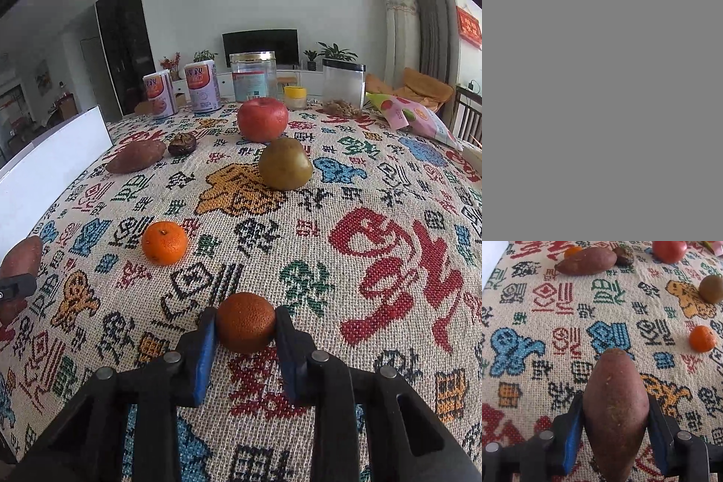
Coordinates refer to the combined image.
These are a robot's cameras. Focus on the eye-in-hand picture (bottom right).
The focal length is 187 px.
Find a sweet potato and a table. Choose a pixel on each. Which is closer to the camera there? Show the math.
Sweet potato: pixel (616, 415), depth ≈ 9.1 cm
Table: pixel (556, 321), depth ≈ 19.1 cm
Compare the depths: 9.1 < 19.1
Closer: sweet potato
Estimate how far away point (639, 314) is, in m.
0.22
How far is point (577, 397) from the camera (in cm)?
11.4
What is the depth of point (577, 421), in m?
0.09
